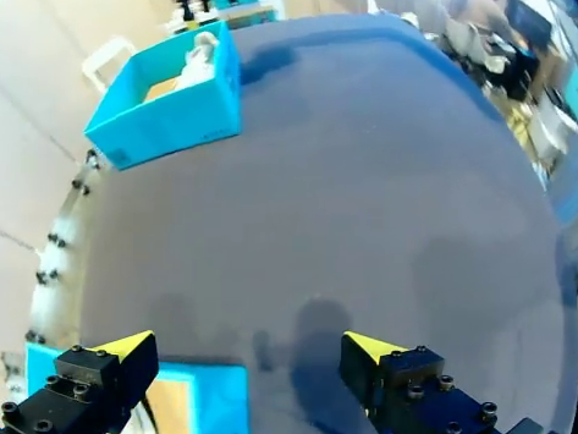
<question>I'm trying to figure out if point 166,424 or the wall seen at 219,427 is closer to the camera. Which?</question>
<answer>the wall seen at 219,427</answer>
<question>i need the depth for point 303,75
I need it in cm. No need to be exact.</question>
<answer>57 cm</answer>
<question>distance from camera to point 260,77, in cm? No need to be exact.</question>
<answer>58 cm</answer>
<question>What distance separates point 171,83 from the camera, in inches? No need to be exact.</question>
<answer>26 in</answer>
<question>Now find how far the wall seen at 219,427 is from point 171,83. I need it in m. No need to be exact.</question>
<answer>0.82 m</answer>
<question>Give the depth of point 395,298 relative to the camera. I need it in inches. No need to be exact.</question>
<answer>12 in</answer>
